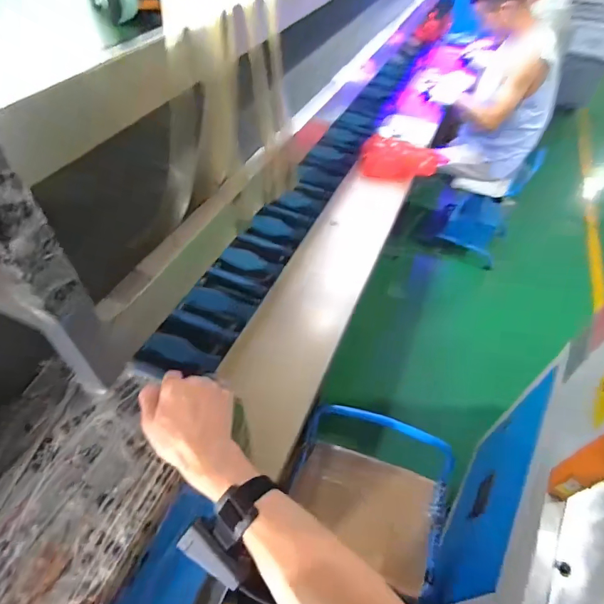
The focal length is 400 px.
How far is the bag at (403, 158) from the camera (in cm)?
155.8
